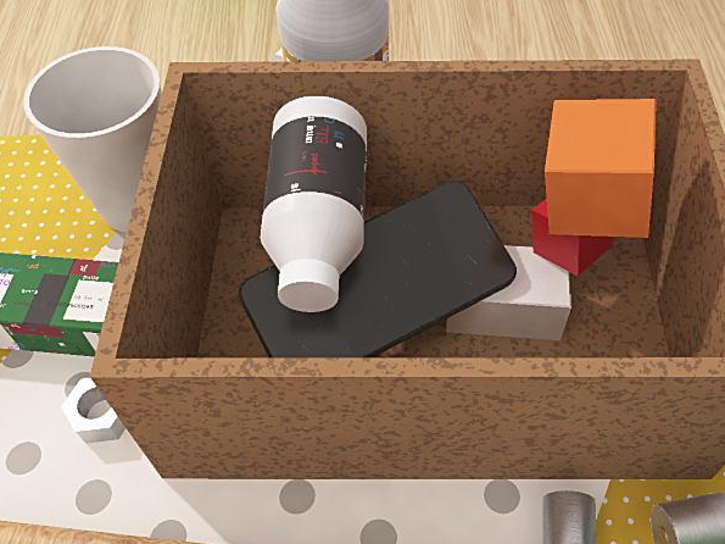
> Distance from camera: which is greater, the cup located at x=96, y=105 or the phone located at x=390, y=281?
the cup
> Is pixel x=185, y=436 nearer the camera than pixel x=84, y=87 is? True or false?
true
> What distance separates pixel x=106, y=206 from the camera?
504 mm
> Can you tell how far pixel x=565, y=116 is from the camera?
395 mm
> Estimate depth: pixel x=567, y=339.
464 mm
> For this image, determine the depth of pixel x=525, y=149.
480 mm
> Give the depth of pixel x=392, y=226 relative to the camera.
442 mm
